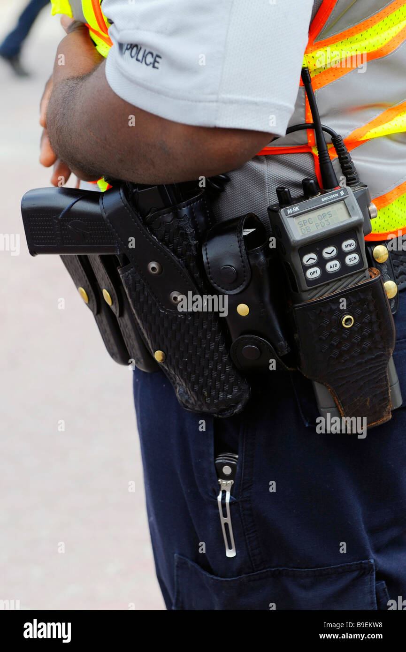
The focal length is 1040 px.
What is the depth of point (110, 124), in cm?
78.4
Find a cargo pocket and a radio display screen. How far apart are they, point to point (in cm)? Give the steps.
Cargo pocket: at (277, 588), depth ~ 90.7 cm
Radio display screen: at (322, 217), depth ~ 80.8 cm
Difference across the image ~ 31.3 cm
Depth difference = 90.7 - 80.8 = 9.9 cm
Straight-line distance = sqrt(difference across the image**2 + depth difference**2) = sqrt(31.3**2 + 9.9**2) = 32.8 cm
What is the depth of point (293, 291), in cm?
82.7
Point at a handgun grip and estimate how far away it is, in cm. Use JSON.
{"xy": [65, 223], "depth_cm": 85.7}
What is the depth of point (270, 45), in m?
0.728
